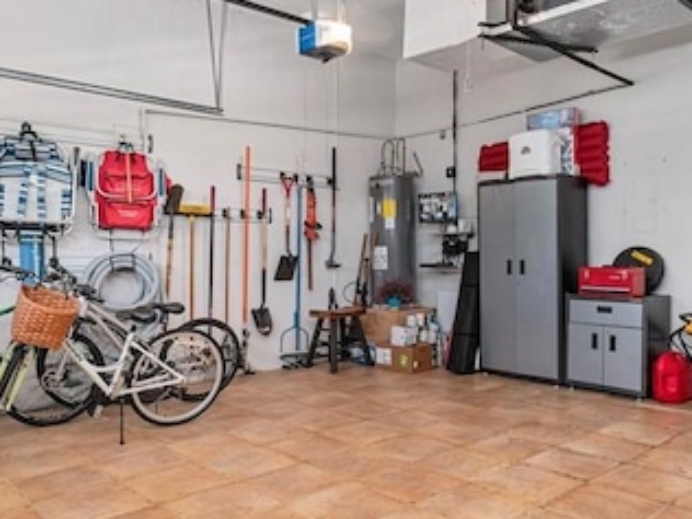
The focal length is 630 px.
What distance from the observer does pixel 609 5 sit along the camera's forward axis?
4.39 meters

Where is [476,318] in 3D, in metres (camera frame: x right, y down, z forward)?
(1.44, 0.63, 6.70)

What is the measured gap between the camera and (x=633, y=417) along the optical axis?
4.69 meters

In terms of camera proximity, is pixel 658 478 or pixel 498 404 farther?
pixel 498 404

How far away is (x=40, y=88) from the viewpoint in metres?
5.57

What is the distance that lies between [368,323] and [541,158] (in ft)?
9.03

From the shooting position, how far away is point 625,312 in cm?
532

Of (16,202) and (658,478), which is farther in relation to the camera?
(16,202)

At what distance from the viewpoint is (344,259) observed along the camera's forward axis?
25.2ft

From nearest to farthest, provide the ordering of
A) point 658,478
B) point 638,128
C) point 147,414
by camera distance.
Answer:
point 658,478 → point 147,414 → point 638,128

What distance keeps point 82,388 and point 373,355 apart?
123 inches

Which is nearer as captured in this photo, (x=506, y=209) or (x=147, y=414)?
(x=147, y=414)

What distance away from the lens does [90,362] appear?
4.78m

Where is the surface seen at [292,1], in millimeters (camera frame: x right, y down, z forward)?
(-525, -2657, 6414)

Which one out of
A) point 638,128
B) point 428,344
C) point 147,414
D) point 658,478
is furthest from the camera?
point 428,344

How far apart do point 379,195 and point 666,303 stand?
11.6ft

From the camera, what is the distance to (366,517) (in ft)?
9.87

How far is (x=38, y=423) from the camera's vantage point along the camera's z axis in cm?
488

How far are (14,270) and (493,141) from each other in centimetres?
497

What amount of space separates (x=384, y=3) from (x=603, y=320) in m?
3.84

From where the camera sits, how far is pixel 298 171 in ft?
24.0

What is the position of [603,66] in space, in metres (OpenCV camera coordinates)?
(2.60, -1.94, 6.03)

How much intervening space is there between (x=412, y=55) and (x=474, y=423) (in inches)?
137
